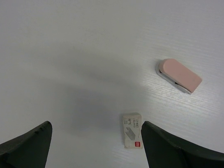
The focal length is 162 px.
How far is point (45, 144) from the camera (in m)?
0.13
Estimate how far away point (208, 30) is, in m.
0.24
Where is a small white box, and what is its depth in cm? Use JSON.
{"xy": [132, 130], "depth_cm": 26.0}
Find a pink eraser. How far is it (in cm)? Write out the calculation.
Location: (180, 76)
Edges: (161, 61), (197, 86)
Size in pixels = √((197 − 161)² + (86 − 61)²) = 44 px
Real size ≈ 6.2 cm
Distance = focal length × real size ÷ size in pixels = 162 × 6.2 ÷ 44 = 22.8 cm
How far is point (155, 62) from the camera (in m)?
0.26
